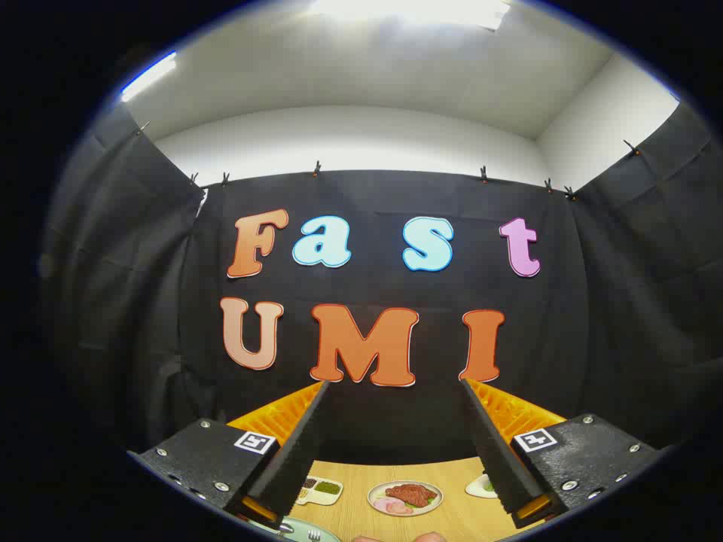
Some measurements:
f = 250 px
Relative to the camera, the spot at column 455, row 142 sits at a depth of 1554 millimetres.
Of the black cloth wall near column 392, row 421 and the spot at column 318, row 162, the more remote from the camera is the spot at column 318, row 162.
Relative to the camera, the spot at column 208, row 348 sits at a depth of 866 millimetres.
Looking through the camera, the spot at column 358, row 149 is about 1532 millimetres away.
The spot at column 321, row 147 is at a depth of 1534 millimetres.
Seen from the camera, the spot at column 503, row 203 lies at a depth of 875 millimetres.
